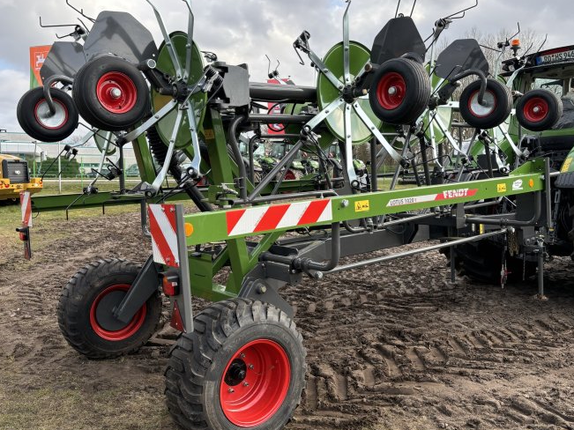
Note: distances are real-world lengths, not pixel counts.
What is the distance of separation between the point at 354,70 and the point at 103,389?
301 centimetres

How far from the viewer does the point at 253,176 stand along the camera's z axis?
14.7ft

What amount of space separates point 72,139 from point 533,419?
3.72m

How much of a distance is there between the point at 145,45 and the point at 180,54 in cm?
27

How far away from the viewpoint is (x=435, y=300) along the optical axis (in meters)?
5.49

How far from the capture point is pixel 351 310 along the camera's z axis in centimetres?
519

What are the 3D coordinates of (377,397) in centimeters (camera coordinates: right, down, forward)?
(57, 114, 336)

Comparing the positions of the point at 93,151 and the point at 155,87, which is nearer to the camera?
the point at 155,87

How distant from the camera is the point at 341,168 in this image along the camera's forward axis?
4.84 meters

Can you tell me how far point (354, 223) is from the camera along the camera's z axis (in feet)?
14.7

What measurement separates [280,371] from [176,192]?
4.94 feet

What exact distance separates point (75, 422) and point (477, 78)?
4.09 metres

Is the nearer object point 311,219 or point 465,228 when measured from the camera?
point 311,219

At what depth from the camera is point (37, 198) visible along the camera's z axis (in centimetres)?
464

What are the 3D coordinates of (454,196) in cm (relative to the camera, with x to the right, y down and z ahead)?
(119, -14, 379)

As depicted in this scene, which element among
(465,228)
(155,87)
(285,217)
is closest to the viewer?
(285,217)

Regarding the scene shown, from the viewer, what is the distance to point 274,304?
3.52m

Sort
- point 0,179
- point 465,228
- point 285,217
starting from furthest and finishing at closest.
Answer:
point 0,179 > point 465,228 > point 285,217

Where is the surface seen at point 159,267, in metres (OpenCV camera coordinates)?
(-0.95, 0.39, 4.02)

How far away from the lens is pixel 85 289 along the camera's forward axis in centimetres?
403

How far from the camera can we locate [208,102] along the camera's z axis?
3641 mm

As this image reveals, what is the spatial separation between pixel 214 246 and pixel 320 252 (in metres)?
0.99
